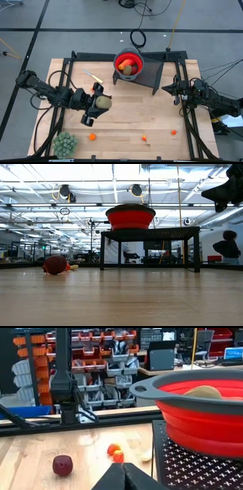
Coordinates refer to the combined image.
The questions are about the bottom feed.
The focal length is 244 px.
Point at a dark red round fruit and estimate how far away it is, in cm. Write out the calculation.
Position in the image: (62, 465)
Edges: (62, 454), (62, 476)
Size in pixels = 476 − 454 = 22 px
True size ≈ 4.7 cm
Distance = focal length × true size ÷ size in pixels = 244 × 4.7 ÷ 22 = 52.1 cm
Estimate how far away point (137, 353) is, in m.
2.458
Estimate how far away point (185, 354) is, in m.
3.301
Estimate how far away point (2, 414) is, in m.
0.754
